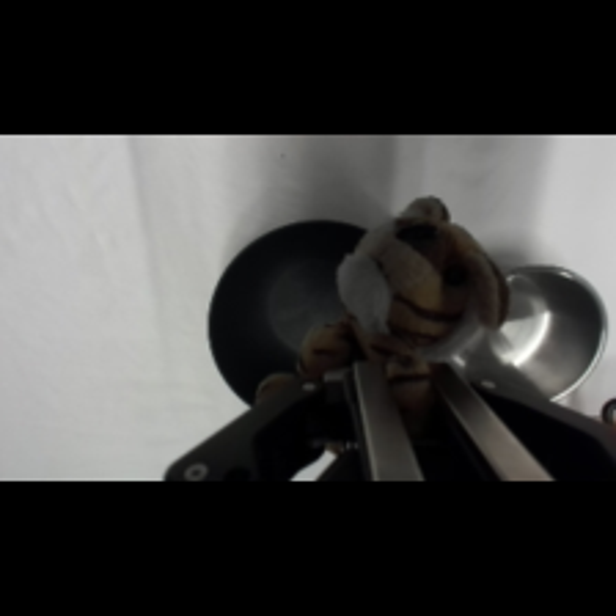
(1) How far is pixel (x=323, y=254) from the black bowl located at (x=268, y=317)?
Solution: Looks like 0.081 m.
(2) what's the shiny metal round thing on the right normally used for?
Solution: It looks like a metal bowl, normally used for holding or mixing food.
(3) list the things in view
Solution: Plush toy, black bowl, shiny metal bowl, gripper, white cloth
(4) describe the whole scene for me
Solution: A gripper is holding a brown striped plush animal up in front of the camera. Behind it, a dark round bowl and a shiny metal bowl sit on a white cloth surface. The image is dim, with black bars above and below.
